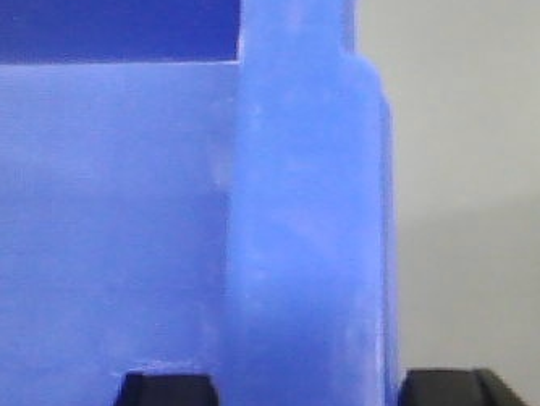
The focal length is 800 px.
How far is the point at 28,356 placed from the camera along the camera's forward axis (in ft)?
0.933

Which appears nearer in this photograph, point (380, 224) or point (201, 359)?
point (380, 224)

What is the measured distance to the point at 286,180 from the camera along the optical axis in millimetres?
116

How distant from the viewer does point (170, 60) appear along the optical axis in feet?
1.042

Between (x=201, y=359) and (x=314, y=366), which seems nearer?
(x=314, y=366)

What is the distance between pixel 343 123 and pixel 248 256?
0.080 ft

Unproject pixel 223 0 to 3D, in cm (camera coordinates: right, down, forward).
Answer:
(-1.6, -7.2, 28.3)

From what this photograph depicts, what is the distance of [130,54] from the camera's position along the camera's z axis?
0.315 meters

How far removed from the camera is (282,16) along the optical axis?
0.401ft

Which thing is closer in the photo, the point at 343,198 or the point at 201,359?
the point at 343,198

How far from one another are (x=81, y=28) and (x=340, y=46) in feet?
0.660

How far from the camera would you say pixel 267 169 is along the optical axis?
0.117m

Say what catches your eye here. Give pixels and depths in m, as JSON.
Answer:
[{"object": "blue bin", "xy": [298, 169], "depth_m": 0.117}]

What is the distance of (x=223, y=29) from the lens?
0.303 meters

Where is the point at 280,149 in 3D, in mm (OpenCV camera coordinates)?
(2, -8, 118)

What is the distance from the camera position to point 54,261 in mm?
297

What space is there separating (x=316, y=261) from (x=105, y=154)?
0.211 meters

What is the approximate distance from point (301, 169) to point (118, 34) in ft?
0.668
